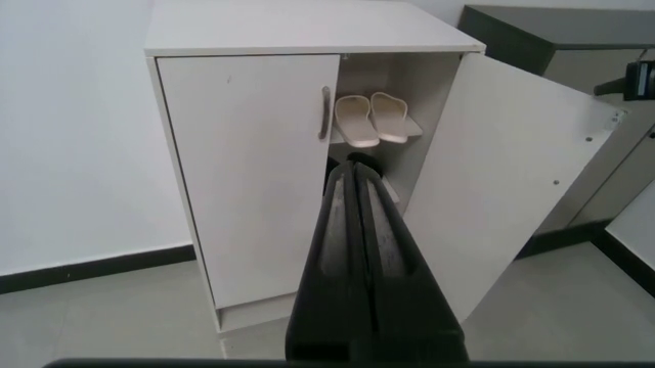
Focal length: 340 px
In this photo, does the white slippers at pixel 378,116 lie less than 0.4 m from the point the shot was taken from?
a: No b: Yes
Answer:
a
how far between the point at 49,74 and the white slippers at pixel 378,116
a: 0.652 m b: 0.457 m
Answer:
a
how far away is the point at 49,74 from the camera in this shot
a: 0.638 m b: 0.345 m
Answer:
a
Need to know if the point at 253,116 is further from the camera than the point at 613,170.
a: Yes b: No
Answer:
b
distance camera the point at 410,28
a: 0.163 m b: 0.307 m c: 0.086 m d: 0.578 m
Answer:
d
